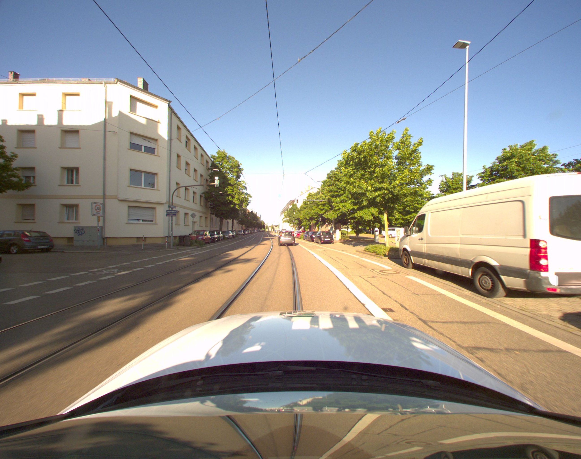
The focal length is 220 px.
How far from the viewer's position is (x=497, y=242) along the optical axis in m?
4.71

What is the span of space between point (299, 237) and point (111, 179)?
28317 mm

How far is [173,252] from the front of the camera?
1422 centimetres

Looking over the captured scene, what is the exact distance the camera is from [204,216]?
3543 centimetres

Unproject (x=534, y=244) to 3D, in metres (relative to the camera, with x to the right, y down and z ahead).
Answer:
(4.41, 0.30, 4.00)

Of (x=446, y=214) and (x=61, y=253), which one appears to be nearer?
(x=446, y=214)

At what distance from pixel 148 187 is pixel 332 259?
22228 millimetres

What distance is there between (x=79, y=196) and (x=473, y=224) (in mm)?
26326

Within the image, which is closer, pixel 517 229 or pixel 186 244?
pixel 517 229

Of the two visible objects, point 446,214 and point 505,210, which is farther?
point 446,214

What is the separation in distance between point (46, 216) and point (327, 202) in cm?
2790

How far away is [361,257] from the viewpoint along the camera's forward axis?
40.3 feet

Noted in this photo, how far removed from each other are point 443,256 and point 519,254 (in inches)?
86.8

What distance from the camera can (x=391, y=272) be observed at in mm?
7622

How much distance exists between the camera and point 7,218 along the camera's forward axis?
1869 centimetres

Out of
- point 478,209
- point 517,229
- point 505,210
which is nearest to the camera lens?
point 517,229

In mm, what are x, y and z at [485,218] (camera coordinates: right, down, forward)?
(4467, -217, 5092)

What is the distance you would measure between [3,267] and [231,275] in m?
9.15

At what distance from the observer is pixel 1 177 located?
16311 millimetres

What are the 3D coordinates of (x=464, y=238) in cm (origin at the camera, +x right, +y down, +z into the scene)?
(442, 26, 565)

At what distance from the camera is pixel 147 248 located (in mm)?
16316

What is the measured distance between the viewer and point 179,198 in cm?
2479

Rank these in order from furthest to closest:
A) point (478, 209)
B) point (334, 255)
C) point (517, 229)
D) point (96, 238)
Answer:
point (96, 238) → point (334, 255) → point (478, 209) → point (517, 229)
